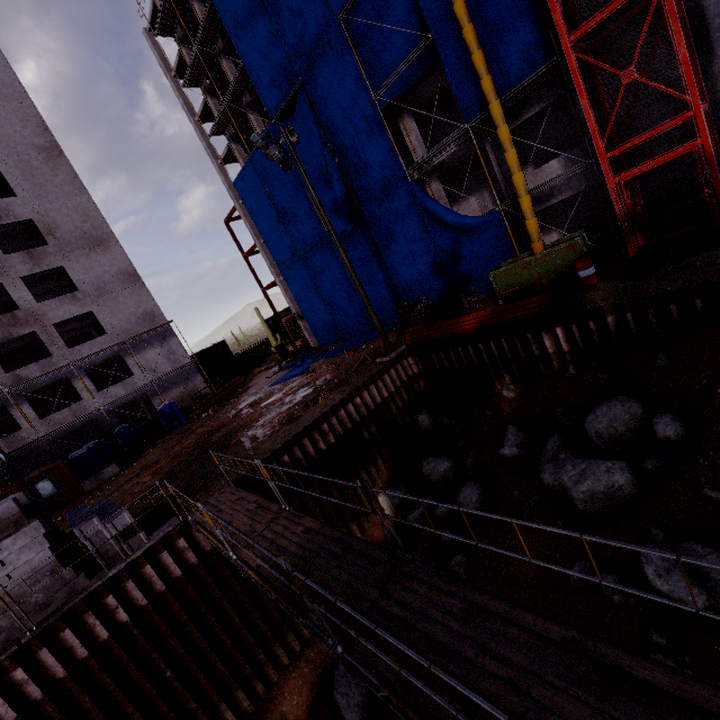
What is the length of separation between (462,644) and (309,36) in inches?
1034

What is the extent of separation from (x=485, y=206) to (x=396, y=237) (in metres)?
6.61

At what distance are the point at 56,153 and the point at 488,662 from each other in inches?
1666

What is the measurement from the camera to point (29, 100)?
1150 inches

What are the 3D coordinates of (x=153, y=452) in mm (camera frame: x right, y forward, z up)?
(-14076, 24547, -6328)

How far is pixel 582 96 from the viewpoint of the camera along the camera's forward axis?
12648 millimetres

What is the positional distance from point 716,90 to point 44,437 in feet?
132

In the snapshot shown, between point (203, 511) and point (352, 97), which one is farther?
point (352, 97)

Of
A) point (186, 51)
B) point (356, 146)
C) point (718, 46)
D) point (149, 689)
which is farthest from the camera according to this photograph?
point (186, 51)

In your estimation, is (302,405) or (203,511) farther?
(302,405)

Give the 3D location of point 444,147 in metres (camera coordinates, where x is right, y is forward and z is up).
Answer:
(4.43, 18.78, 11.06)

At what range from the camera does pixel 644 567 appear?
6602 mm

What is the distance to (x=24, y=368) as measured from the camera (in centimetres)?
2681

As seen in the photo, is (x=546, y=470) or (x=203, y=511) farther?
(x=546, y=470)

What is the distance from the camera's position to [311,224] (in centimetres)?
2661

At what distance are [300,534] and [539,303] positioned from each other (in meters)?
10.4

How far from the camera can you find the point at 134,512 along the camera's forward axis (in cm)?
1384

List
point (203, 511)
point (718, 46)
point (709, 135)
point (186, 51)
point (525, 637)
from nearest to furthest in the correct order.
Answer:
point (525, 637), point (203, 511), point (709, 135), point (718, 46), point (186, 51)

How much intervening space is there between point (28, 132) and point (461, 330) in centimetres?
3792

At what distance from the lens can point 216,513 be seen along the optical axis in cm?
1019

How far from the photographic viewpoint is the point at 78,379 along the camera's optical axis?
2864 centimetres

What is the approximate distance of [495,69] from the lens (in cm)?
1484

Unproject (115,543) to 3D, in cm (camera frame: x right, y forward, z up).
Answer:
(-691, 1017, -520)
